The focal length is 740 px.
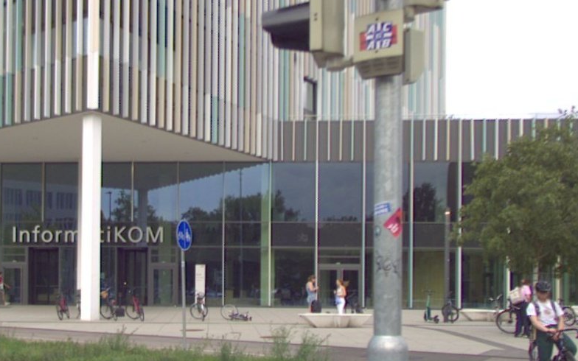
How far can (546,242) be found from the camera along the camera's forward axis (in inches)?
853

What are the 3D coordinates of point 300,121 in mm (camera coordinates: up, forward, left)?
(3022, 41437, -498)

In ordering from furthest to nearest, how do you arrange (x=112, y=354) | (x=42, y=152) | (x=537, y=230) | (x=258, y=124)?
1. (x=258, y=124)
2. (x=42, y=152)
3. (x=537, y=230)
4. (x=112, y=354)

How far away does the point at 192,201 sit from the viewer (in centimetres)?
4016

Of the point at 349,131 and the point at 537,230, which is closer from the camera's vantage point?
the point at 537,230

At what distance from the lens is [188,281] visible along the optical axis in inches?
1563

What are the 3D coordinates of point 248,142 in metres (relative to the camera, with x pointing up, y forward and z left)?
(1.89, 38.71, 2.13)

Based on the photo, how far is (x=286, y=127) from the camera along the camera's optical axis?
4139 cm

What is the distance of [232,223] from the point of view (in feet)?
132

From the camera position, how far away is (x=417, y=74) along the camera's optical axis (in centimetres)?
310

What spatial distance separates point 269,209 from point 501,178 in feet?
68.1

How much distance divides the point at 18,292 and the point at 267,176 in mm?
15128

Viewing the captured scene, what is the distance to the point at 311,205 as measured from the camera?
41.1 metres

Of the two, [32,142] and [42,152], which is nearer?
[32,142]

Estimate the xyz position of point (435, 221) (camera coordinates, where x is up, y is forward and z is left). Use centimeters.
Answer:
(-222, 4151, -760)

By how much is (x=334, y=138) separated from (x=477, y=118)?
7.55 metres

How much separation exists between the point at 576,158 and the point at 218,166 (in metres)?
23.8

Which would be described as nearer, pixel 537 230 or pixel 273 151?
pixel 537 230

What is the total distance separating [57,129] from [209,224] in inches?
454

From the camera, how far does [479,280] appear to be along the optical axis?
80.4 meters

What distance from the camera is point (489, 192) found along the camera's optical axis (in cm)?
2261

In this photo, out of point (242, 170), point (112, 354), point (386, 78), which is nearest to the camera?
point (386, 78)

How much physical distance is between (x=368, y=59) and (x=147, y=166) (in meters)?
39.5
